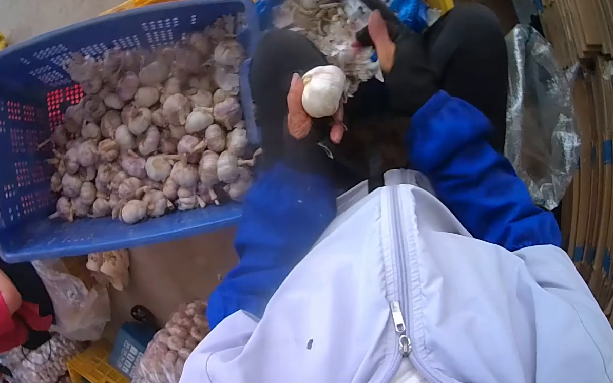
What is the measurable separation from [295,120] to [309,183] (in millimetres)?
73

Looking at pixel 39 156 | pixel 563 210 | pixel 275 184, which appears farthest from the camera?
pixel 563 210

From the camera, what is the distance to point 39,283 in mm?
907

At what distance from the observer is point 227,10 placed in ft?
1.618

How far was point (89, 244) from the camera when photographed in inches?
17.79

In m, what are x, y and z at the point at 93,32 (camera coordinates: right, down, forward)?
(-0.387, -0.284, 0.421)

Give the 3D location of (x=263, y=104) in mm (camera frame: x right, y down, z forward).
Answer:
(-67, -138, 486)

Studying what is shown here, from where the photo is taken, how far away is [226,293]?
1.195 ft

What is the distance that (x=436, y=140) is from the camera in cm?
31.5

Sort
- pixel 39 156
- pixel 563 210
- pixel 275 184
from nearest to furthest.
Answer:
pixel 275 184 < pixel 39 156 < pixel 563 210

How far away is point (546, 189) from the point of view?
0.430 m

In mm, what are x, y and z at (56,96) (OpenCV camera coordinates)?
(-650, -235, 603)

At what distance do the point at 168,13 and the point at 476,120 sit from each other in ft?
1.686

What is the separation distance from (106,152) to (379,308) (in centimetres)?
60.4

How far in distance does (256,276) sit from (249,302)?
0.035m

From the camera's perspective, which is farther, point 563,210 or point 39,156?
point 563,210

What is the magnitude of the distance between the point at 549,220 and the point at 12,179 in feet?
2.848

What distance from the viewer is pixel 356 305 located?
22.9 cm

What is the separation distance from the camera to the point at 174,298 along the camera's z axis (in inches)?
46.81

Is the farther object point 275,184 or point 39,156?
point 39,156

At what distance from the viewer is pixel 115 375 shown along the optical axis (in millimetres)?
1230

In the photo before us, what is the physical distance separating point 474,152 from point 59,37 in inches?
26.08
